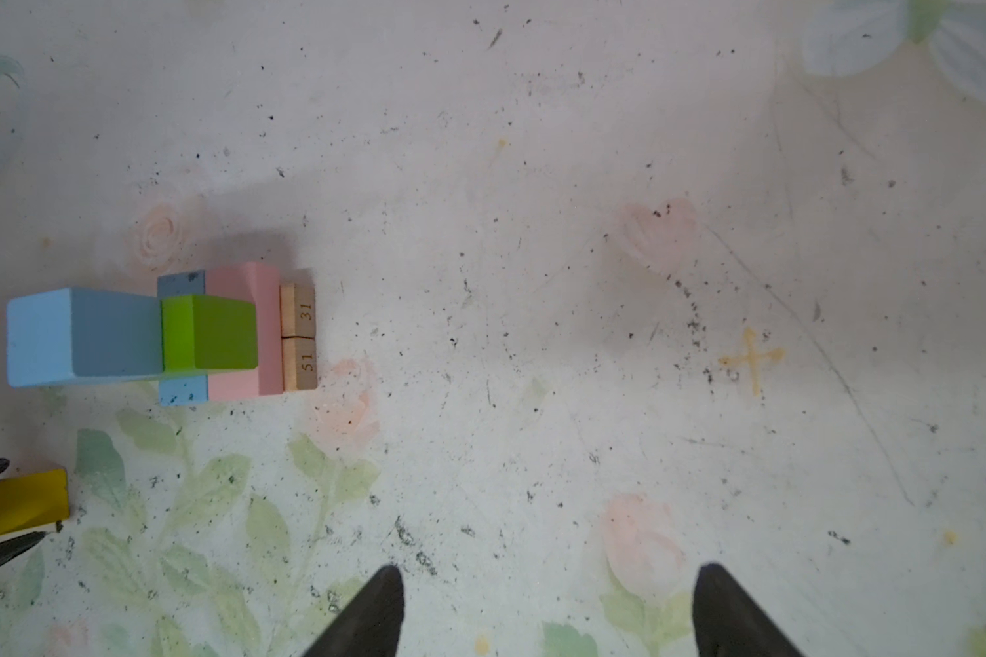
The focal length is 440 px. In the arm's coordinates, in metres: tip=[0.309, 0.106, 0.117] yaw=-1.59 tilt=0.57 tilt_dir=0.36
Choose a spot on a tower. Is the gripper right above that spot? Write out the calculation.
Tower: pixel (164, 337)
Where the gripper would land: (599, 472)
Gap right in the image ≈ -0.168 m
Gap up in the image ≈ 0.056 m
Image right, in the arm's axes = (cos(yaw), sin(yaw)) = (cos(-1.59), sin(-1.59)) = (-0.019, -1.000)
Image up, in the arm's axes = (-sin(yaw), cos(yaw)) = (1.000, -0.019)
Move = gap right × image right + gap up × image up = -0.168 × (-0.019, -1.000) + 0.056 × (1.000, -0.019) = (0.059, 0.167) m
Goal = tip + move = (0.309, 0.106) + (0.059, 0.167) = (0.368, 0.273) m
Length of the move = √(0.059² + 0.167²) = 0.177 m
Lined up (within 0.02 m)? 0.177 ≥ 0.02, so no
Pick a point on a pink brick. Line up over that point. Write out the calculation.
Pink brick: pixel (267, 331)
Where the gripper would land: (599, 472)
Gap right in the image ≈ -0.154 m
Gap up in the image ≈ 0.061 m
Image right, in the arm's axes = (cos(yaw), sin(yaw)) = (cos(-1.59), sin(-1.59)) = (-0.019, -1.000)
Image up, in the arm's axes = (-sin(yaw), cos(yaw)) = (1.000, -0.019)
Move = gap right × image right + gap up × image up = -0.154 × (-0.019, -1.000) + 0.061 × (1.000, -0.019) = (0.064, 0.153) m
Goal = tip + move = (0.309, 0.106) + (0.064, 0.153) = (0.373, 0.259) m
Length of the move = √(0.064² + 0.153²) = 0.166 m
Lined up before the move (within 0.02 m)? 0.166 ≥ 0.02, so no
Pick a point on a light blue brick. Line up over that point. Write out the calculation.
Light blue brick: pixel (183, 392)
Where the gripper would land: (599, 472)
Gap right in the image ≈ -0.195 m
Gap up in the image ≈ 0.034 m
Image right, in the arm's axes = (cos(yaw), sin(yaw)) = (cos(-1.59), sin(-1.59)) = (-0.019, -1.000)
Image up, in the arm's axes = (-sin(yaw), cos(yaw)) = (1.000, -0.019)
Move = gap right × image right + gap up × image up = -0.195 × (-0.019, -1.000) + 0.034 × (1.000, -0.019) = (0.038, 0.194) m
Goal = tip + move = (0.309, 0.106) + (0.038, 0.194) = (0.347, 0.300) m
Length of the move = √(0.038² + 0.194²) = 0.198 m
Lined up before the move (within 0.02 m)? 0.198 ≥ 0.02, so no
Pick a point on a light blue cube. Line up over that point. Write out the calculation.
Light blue cube: pixel (82, 344)
Where the gripper would land: (599, 472)
Gap right in the image ≈ -0.168 m
Gap up in the image ≈ 0.053 m
Image right, in the arm's axes = (cos(yaw), sin(yaw)) = (cos(-1.59), sin(-1.59)) = (-0.019, -1.000)
Image up, in the arm's axes = (-sin(yaw), cos(yaw)) = (1.000, -0.019)
Move = gap right × image right + gap up × image up = -0.168 × (-0.019, -1.000) + 0.053 × (1.000, -0.019) = (0.056, 0.167) m
Goal = tip + move = (0.309, 0.106) + (0.056, 0.167) = (0.365, 0.273) m
Length of the move = √(0.056² + 0.167²) = 0.176 m
Lined up before the move (within 0.02 m)? 0.176 ≥ 0.02, so no
